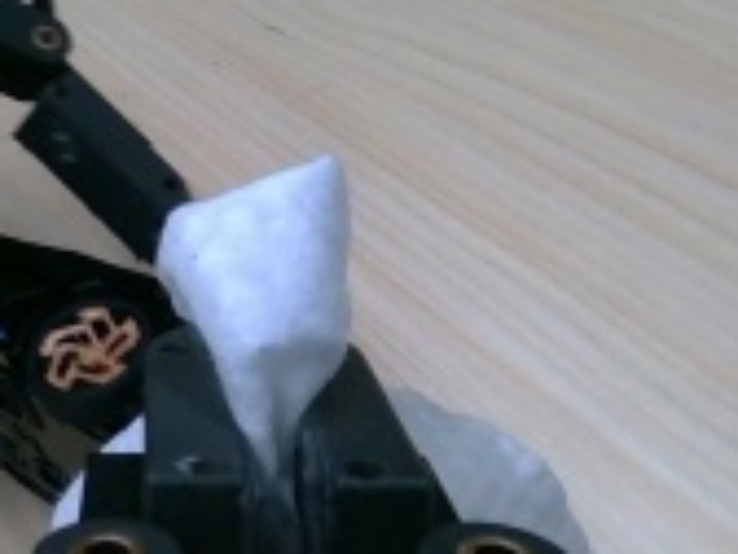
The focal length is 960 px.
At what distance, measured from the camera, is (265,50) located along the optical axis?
0.335 metres

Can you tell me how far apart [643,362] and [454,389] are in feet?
0.129

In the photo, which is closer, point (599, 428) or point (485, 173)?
point (599, 428)

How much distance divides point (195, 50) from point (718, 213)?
0.180 meters

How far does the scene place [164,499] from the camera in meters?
0.073

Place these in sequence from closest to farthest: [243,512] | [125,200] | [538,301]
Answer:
[243,512] → [125,200] → [538,301]

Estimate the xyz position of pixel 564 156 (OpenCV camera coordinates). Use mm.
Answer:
(50, -32, 276)

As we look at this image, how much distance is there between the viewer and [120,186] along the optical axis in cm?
18.3

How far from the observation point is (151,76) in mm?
331

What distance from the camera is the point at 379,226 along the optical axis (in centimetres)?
26.1

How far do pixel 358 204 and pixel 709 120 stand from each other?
0.309 feet

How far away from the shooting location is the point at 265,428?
0.088 m

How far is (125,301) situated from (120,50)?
22.1cm

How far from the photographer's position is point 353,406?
3.43 inches

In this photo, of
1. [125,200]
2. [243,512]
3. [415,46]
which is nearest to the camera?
[243,512]

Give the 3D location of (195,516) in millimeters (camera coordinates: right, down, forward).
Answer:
(-13, 19, 73)

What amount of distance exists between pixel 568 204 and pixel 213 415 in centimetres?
19.0

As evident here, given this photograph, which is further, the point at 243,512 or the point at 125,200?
the point at 125,200

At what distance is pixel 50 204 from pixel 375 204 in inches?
3.89

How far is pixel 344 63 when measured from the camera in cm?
32.3

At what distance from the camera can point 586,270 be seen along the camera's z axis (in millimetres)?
243

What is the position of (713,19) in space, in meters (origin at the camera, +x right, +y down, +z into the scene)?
(0.099, -0.076, 0.319)
